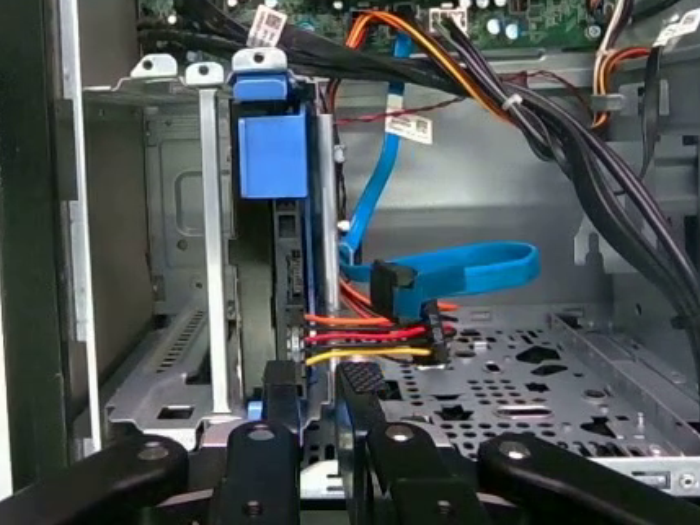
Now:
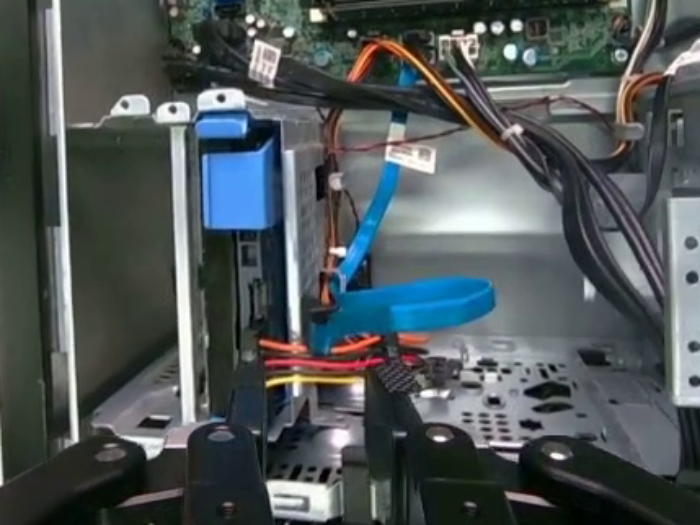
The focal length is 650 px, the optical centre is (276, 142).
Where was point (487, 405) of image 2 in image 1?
[488, 372]
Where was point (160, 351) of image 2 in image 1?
[144, 336]
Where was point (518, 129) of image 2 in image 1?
[517, 99]
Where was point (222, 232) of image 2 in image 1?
[258, 201]
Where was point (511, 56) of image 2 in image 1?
[494, 30]
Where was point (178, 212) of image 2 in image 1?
[208, 181]
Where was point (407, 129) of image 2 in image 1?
[404, 100]
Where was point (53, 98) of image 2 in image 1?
[67, 56]
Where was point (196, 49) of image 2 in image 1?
[172, 19]
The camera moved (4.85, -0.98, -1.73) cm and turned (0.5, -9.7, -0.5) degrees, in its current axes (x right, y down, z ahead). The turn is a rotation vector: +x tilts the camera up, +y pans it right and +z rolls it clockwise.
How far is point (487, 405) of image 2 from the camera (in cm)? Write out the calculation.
In image 1: (488, 372)
Lens distortion: small
With the camera's turn undone = (488, 372) rotated by (-0.5, 9.7, 0.5) degrees = (617, 398)
Shift in x = 617 - 487 = 130 px
Pixels from centre = 617 - 276 = 341 px
Depth = (focal length * move right - pixels from centre * move ahead) / shift = (650 * 4.85 - 341 * (-1.73)) / 130 = (3152.5 - (-589.93)) / 130 = 3742.43 / 130 = 28.8 cm
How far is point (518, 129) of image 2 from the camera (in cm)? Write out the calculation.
In image 1: (517, 99)
Lens distortion: small
With the camera's turn undone = (517, 99) rotated by (-0.5, 9.7, 0.5) degrees = (652, 104)
Shift in x = 652 - 518 = 134 px
Pixels from centre = 652 - 276 = 376 px
Depth = (focal length * move right - pixels from centre * move ahead) / shift = (650 * 4.85 - 376 * (-1.73)) / 134 = (3152.5 - (-650.48)) / 134 = 3802.98 / 134 = 28.4 cm
